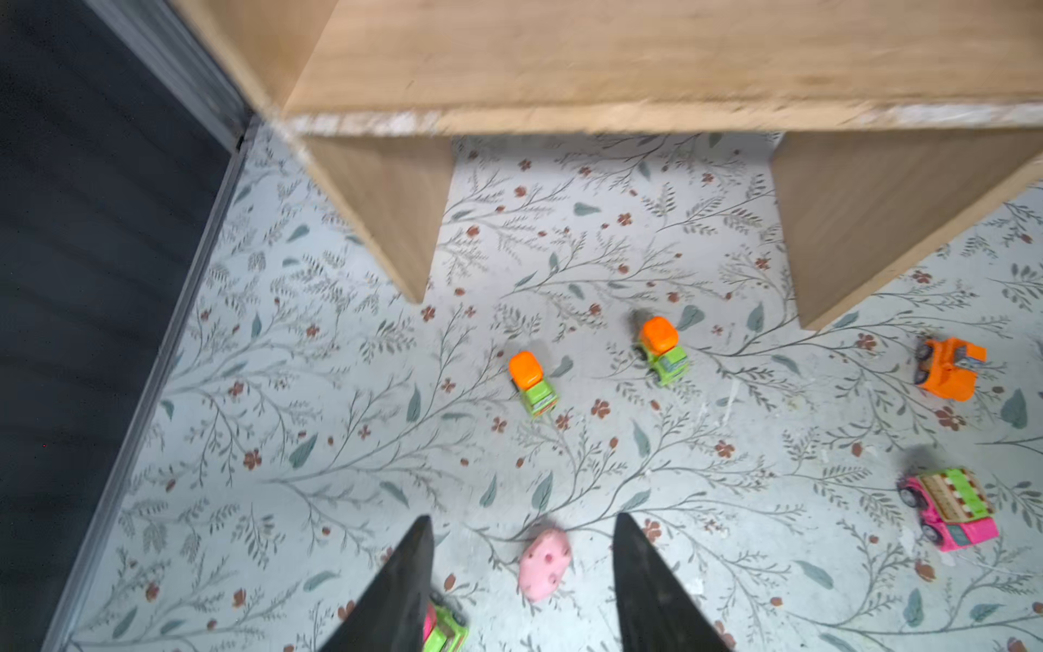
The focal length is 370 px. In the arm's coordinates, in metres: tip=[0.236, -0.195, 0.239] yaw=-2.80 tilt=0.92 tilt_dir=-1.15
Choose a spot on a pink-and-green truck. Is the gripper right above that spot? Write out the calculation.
Pink-and-green truck: at (951, 508)
Where the gripper would land: (547, 522)
Offset right in the picture ≈ 0.277 m
Offset up in the picture ≈ 0.007 m
Picture right, in the arm's axes = (cos(yaw), sin(yaw)) = (cos(-2.80), sin(-2.80)) = (-0.942, -0.335)
Picture up, in the arm's axes = (-sin(yaw), cos(yaw)) = (0.335, -0.942)
Move = offset right × picture right + offset up × picture up = 0.277 × (-0.942, -0.335) + 0.007 × (0.335, -0.942) = (-0.259, -0.099) m
Goal = tip + move = (0.236, -0.195) + (-0.259, -0.099) = (-0.023, -0.294) m
Distance to move = √((-0.259)² + (-0.099)²) = 0.277 m
Lined up (within 0.02 m)? 0.277 ≥ 0.02, so no
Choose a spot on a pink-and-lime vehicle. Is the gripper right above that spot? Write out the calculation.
Pink-and-lime vehicle: at (446, 626)
Where the gripper would land: (547, 522)
Offset right in the picture ≈ -0.074 m
Offset up in the picture ≈ -0.063 m
Picture right, in the arm's axes = (cos(yaw), sin(yaw)) = (cos(-2.80), sin(-2.80)) = (-0.942, -0.335)
Picture up, in the arm's axes = (-sin(yaw), cos(yaw)) = (0.335, -0.942)
Move = offset right × picture right + offset up × picture up = -0.074 × (-0.942, -0.335) + (-0.063) × (0.335, -0.942) = (0.049, 0.084) m
Goal = tip + move = (0.236, -0.195) + (0.049, 0.084) = (0.285, -0.111) m
Distance to move = √(0.049² + 0.084²) = 0.097 m
Lined up (within 0.02 m)? 0.097 ≥ 0.02, so no
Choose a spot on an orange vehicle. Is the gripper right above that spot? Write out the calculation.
Orange vehicle: at (951, 368)
Where the gripper would land: (547, 522)
Offset right in the picture ≈ 0.325 m
Offset up in the picture ≈ 0.100 m
Picture right, in the arm's axes = (cos(yaw), sin(yaw)) = (cos(-2.80), sin(-2.80)) = (-0.942, -0.335)
Picture up, in the arm's axes = (-sin(yaw), cos(yaw)) = (0.335, -0.942)
Move = offset right × picture right + offset up × picture up = 0.325 × (-0.942, -0.335) + 0.100 × (0.335, -0.942) = (-0.273, -0.203) m
Goal = tip + move = (0.236, -0.195) + (-0.273, -0.203) = (-0.037, -0.398) m
Distance to move = √((-0.273)² + (-0.203)²) = 0.340 m
Lined up (within 0.02 m)? 0.340 ≥ 0.02, so no
